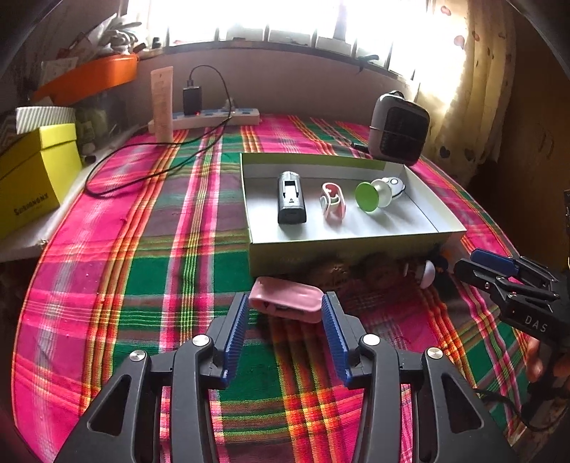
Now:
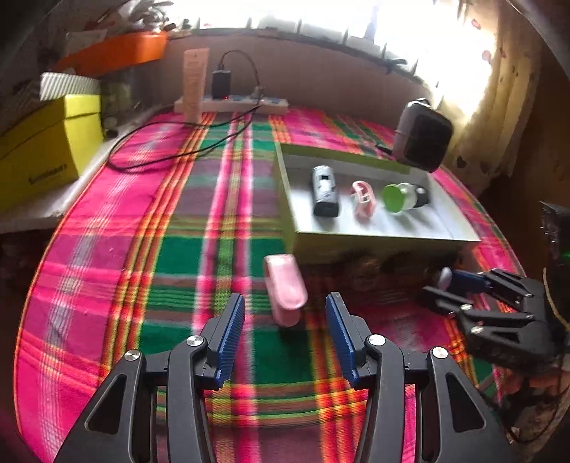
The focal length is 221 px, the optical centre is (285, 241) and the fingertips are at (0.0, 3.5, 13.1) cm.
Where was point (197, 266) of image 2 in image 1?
[163, 285]
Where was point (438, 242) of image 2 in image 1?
[420, 236]
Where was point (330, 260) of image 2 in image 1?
[293, 269]
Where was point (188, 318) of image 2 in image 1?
[156, 337]
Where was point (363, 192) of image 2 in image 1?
[332, 193]
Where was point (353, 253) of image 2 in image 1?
[320, 259]
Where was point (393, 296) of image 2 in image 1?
[366, 300]
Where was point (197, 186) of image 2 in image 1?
[165, 206]
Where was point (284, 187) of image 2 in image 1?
[244, 198]
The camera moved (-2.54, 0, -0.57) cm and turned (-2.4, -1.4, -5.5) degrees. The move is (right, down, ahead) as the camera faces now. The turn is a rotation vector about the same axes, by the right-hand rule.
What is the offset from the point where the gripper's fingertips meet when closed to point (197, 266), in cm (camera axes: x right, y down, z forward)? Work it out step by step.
In image 1: (163, 285)
Lens distortion: too large to triangulate
Depth ≈ 15.5 cm
Right of the camera ≈ -6.5 cm
Down from the camera ≈ 1.8 cm
From the fingertips = (right, down, depth) - fingertips = (-6.5, 1.8, 15.5) - (0.0, 3.5, 13.1) = (-6.5, -1.7, 2.4) cm
Would the fingertips close on that exact spot? no
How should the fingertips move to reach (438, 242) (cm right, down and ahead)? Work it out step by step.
In image 1: (420, 236)
Lens distortion: too large to triangulate
Depth ≈ 17.2 cm
Right of the camera ≈ 14.6 cm
Down from the camera ≈ 0.0 cm
From the fingertips = (right, down, depth) - fingertips = (14.6, 0.0, 17.2) - (0.0, 3.5, 13.1) = (14.6, -3.5, 4.1) cm
Would the fingertips close on that exact spot? no
